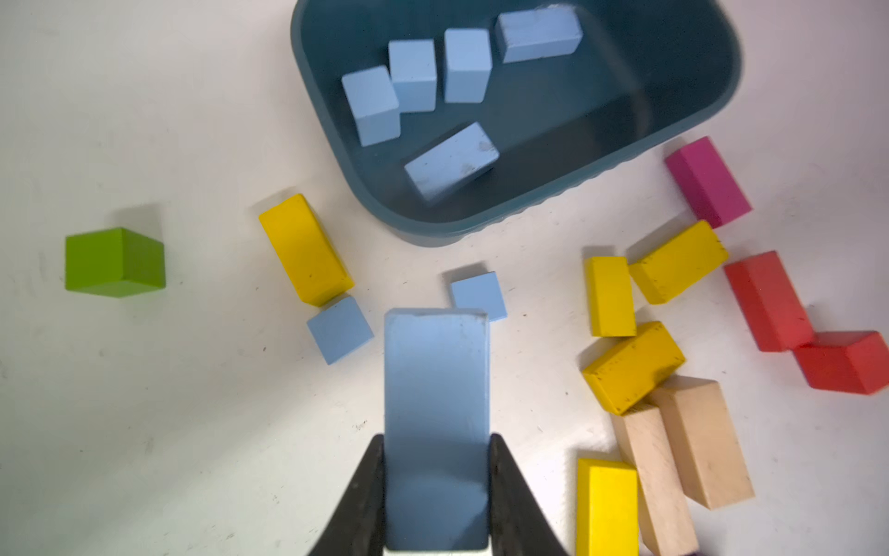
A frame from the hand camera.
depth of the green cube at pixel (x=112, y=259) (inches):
7
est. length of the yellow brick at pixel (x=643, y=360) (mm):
61
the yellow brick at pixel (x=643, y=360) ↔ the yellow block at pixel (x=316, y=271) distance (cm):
21
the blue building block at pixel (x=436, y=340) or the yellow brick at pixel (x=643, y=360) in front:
blue building block
